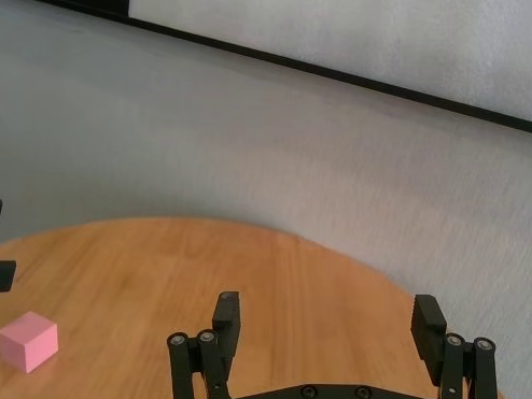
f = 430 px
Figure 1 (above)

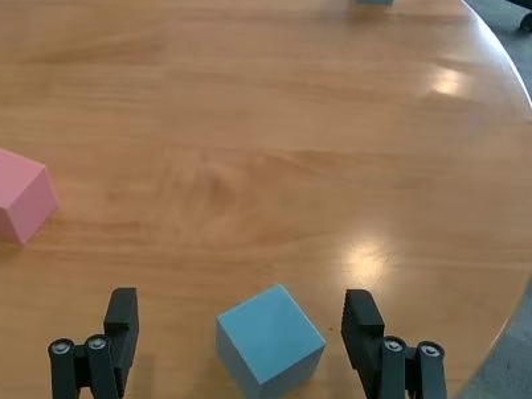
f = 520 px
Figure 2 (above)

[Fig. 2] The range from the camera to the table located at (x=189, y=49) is 35.9 cm.
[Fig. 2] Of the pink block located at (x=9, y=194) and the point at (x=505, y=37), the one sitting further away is the point at (x=505, y=37).
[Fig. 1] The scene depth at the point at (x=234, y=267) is 54.1 cm.
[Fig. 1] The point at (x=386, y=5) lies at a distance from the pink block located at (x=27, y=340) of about 47.4 cm.
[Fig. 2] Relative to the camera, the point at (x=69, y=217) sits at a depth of 25.9 cm.
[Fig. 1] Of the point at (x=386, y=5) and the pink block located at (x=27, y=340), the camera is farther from the point at (x=386, y=5).
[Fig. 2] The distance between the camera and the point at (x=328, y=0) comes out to 41.2 cm.
